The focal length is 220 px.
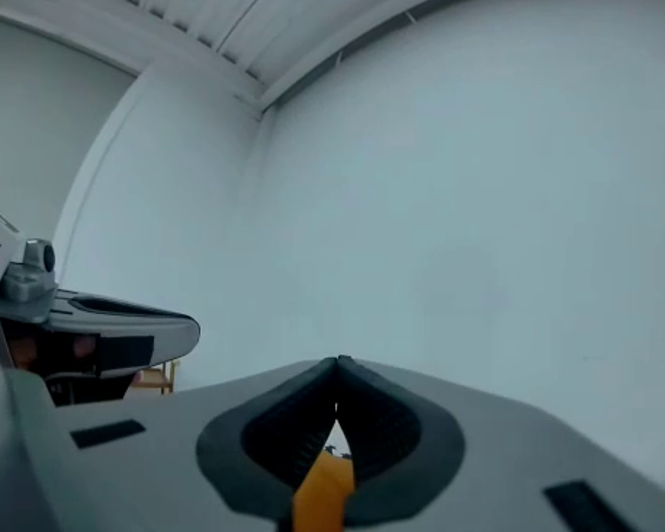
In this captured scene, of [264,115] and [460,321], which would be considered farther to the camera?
[264,115]

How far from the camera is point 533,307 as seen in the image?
1.268 ft

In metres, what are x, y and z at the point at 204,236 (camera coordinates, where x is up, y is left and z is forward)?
(0.180, 0.832, 1.303)

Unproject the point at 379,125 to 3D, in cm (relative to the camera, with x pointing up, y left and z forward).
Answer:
(58.7, -19.6, 79.9)

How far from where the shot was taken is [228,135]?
4.571 ft

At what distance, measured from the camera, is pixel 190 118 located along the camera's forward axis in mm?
1181

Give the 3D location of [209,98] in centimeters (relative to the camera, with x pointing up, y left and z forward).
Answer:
(122.7, 93.9, 125.2)

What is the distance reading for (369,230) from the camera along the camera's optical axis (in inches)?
29.14

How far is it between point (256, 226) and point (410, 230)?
36.82 inches

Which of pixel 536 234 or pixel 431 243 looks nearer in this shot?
pixel 536 234

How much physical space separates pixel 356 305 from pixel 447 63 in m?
1.048

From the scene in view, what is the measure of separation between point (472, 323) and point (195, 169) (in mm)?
1660

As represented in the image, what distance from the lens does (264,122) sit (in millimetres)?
1497

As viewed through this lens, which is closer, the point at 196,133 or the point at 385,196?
the point at 385,196

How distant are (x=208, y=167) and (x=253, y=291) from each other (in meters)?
0.924

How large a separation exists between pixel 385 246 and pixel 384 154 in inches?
14.58

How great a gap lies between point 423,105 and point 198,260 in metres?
1.463

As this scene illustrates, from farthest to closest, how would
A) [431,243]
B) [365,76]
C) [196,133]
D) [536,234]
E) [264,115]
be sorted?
[264,115], [196,133], [365,76], [431,243], [536,234]

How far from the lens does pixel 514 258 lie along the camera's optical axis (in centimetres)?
43.5

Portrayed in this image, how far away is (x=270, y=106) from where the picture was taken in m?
1.535

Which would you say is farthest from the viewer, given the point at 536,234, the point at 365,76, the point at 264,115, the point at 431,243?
the point at 264,115

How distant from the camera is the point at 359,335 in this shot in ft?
2.225

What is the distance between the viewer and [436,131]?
2.062ft
